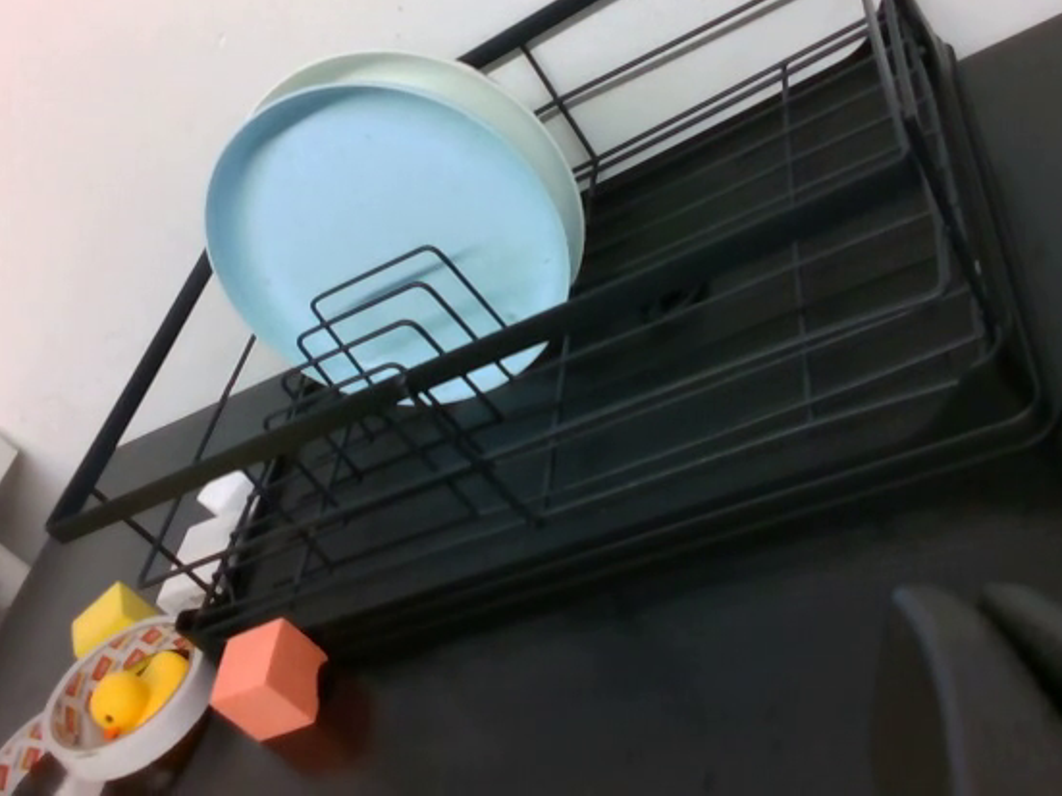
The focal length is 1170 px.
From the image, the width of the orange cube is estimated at 4.8cm.
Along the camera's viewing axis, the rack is 52.6cm out.
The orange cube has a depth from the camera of 54.5cm.
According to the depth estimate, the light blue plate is 58.3cm from the camera.
